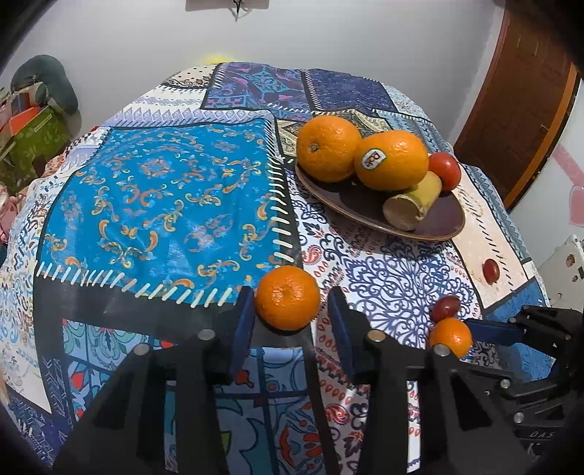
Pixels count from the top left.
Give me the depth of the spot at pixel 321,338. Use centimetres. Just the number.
12.7
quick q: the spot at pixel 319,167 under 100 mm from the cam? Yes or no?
No.
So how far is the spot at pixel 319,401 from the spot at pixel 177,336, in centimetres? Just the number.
9.0
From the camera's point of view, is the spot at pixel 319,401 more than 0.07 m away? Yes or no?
Yes.
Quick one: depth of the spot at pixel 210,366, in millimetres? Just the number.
64
